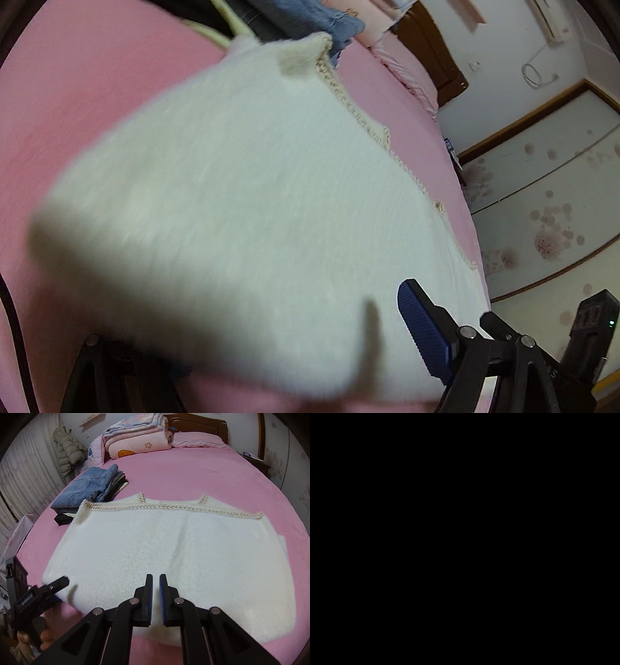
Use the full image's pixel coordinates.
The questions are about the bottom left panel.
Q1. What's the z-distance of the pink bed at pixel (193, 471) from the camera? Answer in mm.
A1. Estimated at 438 millimeters.

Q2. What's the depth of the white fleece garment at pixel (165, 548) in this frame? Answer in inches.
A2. Roughly 8.4 inches.

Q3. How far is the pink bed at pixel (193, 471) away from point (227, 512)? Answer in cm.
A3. Best guess: 32.6 centimeters.

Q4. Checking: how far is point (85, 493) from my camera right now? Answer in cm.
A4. Around 34.7 centimeters.

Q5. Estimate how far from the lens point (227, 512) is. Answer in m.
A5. I'd estimate 0.240 meters.

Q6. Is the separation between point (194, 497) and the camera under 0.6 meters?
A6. yes

